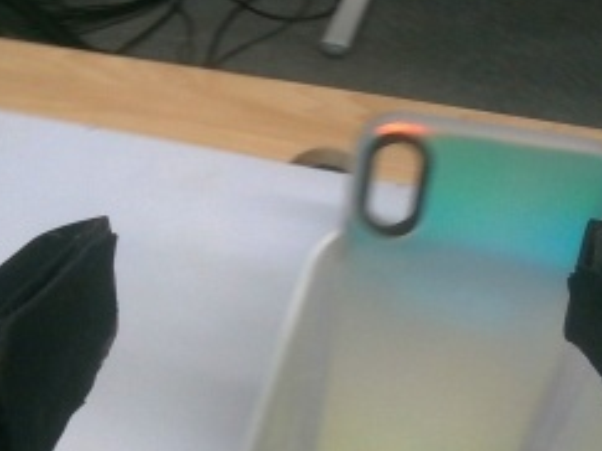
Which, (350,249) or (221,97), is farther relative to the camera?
(221,97)

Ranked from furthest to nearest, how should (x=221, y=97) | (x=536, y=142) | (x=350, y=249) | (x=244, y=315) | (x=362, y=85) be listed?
(x=362, y=85)
(x=221, y=97)
(x=244, y=315)
(x=350, y=249)
(x=536, y=142)

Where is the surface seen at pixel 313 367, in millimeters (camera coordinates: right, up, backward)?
(4, -48, -181)

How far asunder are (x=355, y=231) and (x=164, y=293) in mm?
142

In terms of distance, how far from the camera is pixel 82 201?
0.311 m

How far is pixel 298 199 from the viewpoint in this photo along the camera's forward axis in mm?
309

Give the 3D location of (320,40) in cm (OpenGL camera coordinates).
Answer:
(5.3, 50.4, -146.3)

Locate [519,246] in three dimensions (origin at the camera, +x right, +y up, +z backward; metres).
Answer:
(0.063, -0.006, -0.156)

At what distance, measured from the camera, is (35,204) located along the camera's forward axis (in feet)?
1.016

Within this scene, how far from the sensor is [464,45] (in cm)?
144.3

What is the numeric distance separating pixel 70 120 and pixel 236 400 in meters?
0.251

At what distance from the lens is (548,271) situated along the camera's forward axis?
15.8cm

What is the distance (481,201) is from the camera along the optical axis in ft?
0.501

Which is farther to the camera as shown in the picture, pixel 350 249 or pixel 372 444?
pixel 372 444

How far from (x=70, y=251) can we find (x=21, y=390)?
0.022 m

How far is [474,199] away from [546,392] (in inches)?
2.94

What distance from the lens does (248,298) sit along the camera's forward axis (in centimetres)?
27.1

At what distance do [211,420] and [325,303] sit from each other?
0.096 metres

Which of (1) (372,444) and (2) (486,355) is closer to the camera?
(2) (486,355)

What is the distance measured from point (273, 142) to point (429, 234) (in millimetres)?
221

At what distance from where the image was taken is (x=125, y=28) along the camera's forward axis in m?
1.518

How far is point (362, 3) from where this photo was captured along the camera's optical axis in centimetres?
150.2

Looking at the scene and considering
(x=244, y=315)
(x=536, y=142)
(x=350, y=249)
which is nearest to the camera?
(x=536, y=142)
